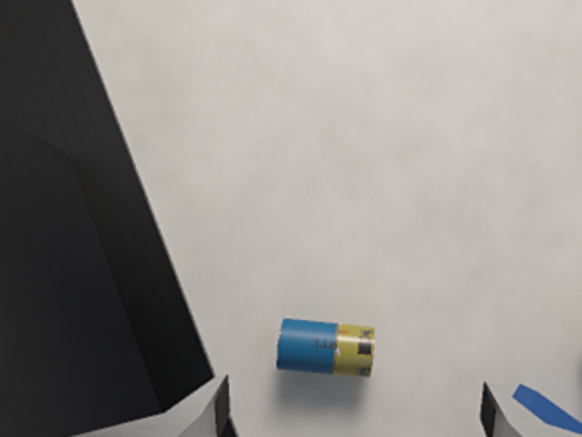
Tell me the distance between the battery at 325,348 and the point at 222,317. Use a full sentence. Answer: The actual distance between the battery at 325,348 and the point at 222,317 is close to 0.081 meters.
Order the battery at 325,348 and the point at 46,389 by distance to the camera: which is closest? Use a full sentence. Answer: Of the battery at 325,348 and the point at 46,389, nearest the camera position is the battery at 325,348.
Find which of the point at 166,273 and the point at 222,317 lies farther from the camera. Use a full sentence. Answer: Ranking the point at 166,273 and the point at 222,317 by depth, the farther comes out as the point at 166,273.
Please report the distance between the lens and the point at 517,150. Use a full sentence. Answer: The distance between the lens and the point at 517,150 is 0.339 meters.
What is the true 3D distance from the point at 275,169 to the point at 166,273? Use a full sentence. Answer: The direct distance between the point at 275,169 and the point at 166,273 works out to 0.758 meters.
Estimate how far from the lens the point at 467,319 is. Use a full sentence. Answer: From where the picture was taken, the point at 467,319 is about 0.323 meters away.
In this picture, how far from the camera is the point at 314,406? Use a full sentence. Answer: The camera sees the point at 314,406 at a depth of 0.324 meters.
